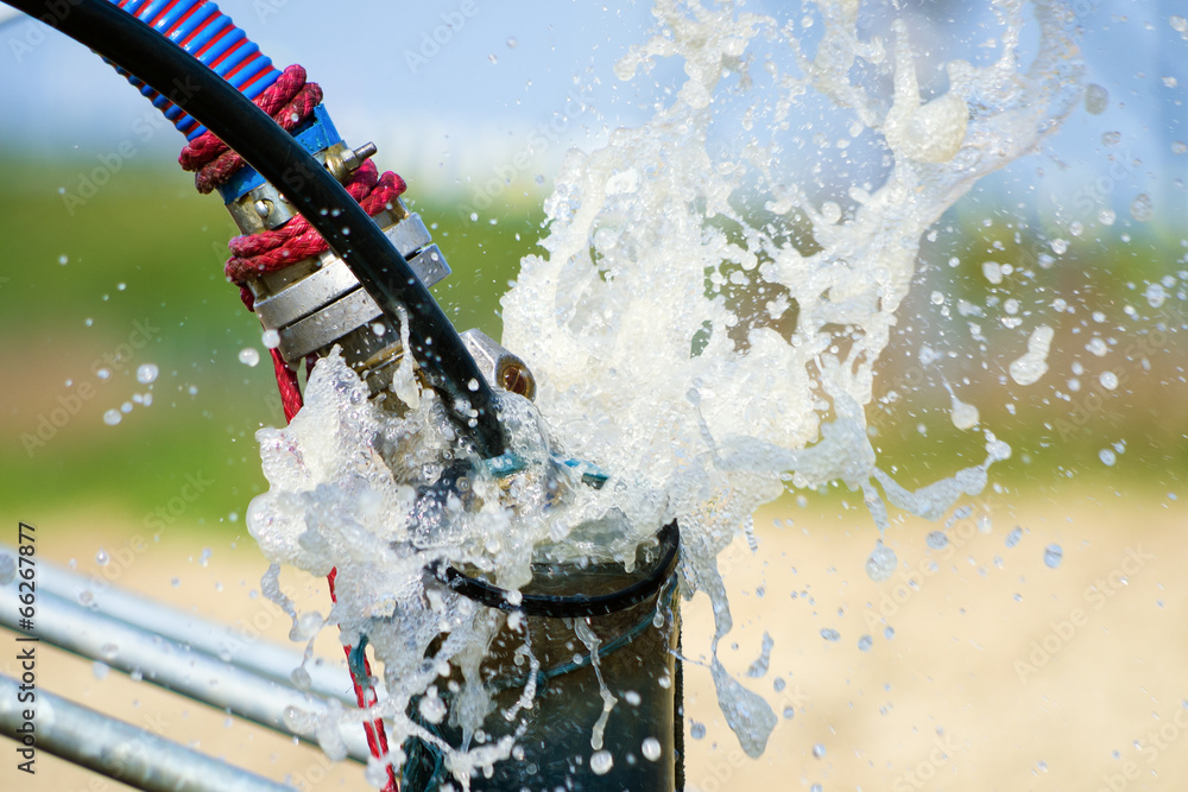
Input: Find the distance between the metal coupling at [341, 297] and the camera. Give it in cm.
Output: 69.0
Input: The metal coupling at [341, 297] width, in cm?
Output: 9.7
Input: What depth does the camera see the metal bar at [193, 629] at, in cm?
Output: 103.3
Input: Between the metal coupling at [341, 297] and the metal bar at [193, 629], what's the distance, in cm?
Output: 44.7
